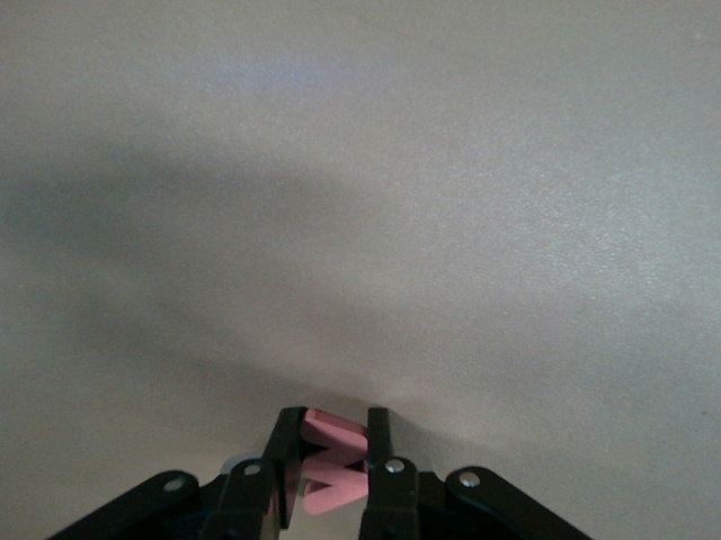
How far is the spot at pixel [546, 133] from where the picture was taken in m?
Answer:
0.143
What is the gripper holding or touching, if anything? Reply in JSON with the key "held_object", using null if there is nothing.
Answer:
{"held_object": "pink letter-shaped piece"}
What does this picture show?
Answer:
It shows a black gripper with a pink letter-like piece between its fingers, against a plain grey surface.
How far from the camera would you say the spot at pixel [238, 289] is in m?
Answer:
0.154
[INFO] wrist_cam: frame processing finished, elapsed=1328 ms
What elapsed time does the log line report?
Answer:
The log line reports an elapsed time of 1328 ms.
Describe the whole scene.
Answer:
A black two-fingered gripper reaches in from the bottom of the view, with a pink, zigzag-shaped piece between its fingers. Behind it is a plain greyish surface with soft shadows on the left and a faint shine on the right.
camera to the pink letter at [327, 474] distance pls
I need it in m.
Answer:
0.146
